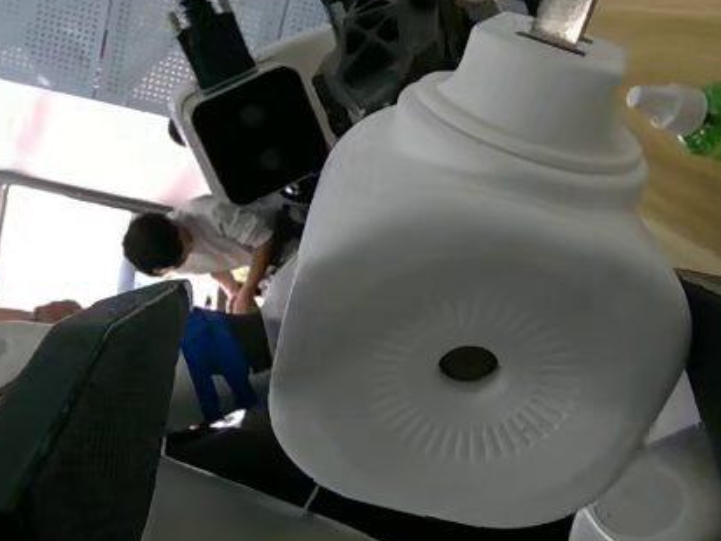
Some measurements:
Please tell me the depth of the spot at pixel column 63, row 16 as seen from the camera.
128.0 cm
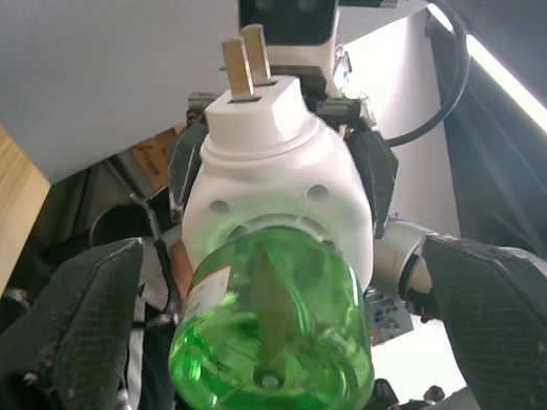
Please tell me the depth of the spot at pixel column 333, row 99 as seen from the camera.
18.4 cm
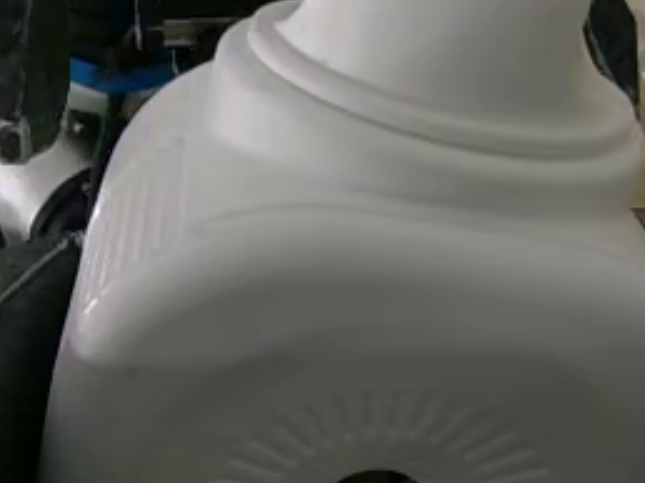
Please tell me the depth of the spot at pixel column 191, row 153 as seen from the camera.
8.0 cm
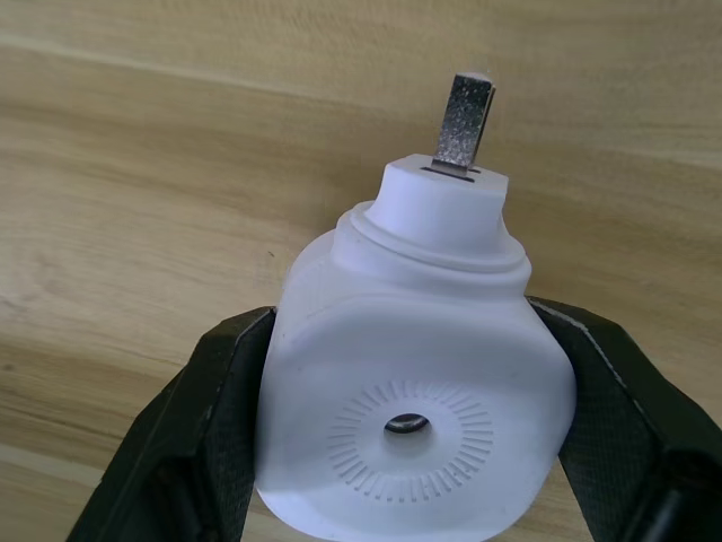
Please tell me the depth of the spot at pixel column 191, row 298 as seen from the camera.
13.3 cm
